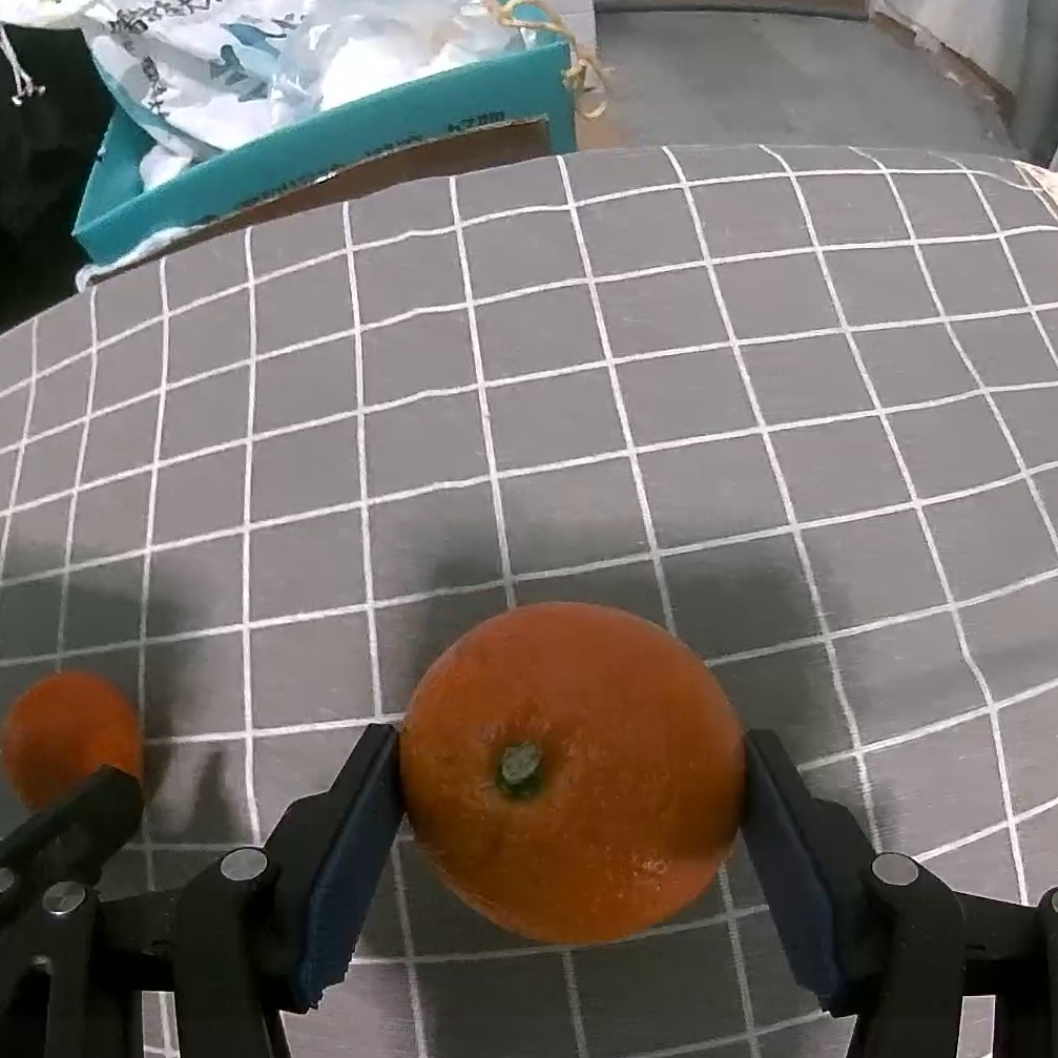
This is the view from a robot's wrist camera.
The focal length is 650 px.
width of the larger orange fruit at (569, 754) in scene: 5.6 cm
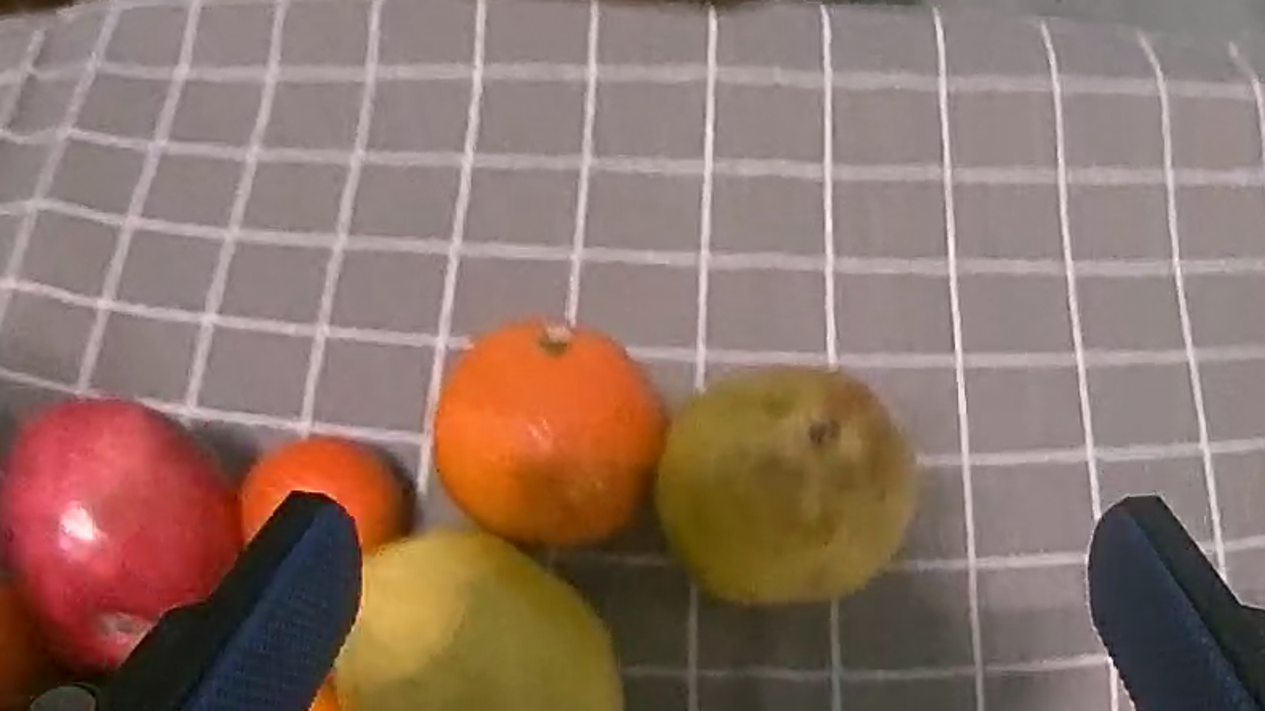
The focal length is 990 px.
width of the pear at (785, 478) in scene: 6.1 cm
